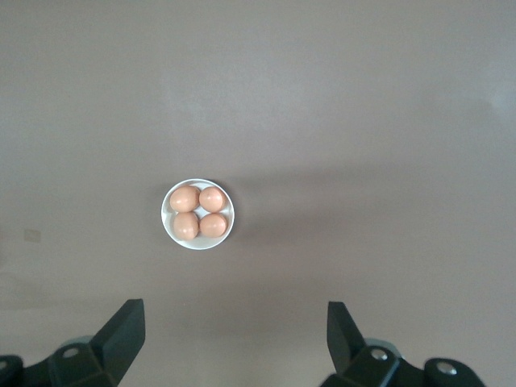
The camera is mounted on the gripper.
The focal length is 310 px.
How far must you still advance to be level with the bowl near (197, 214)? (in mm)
Roughly 373 mm ahead of the tips.
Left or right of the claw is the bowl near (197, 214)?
Going by the photo, left.
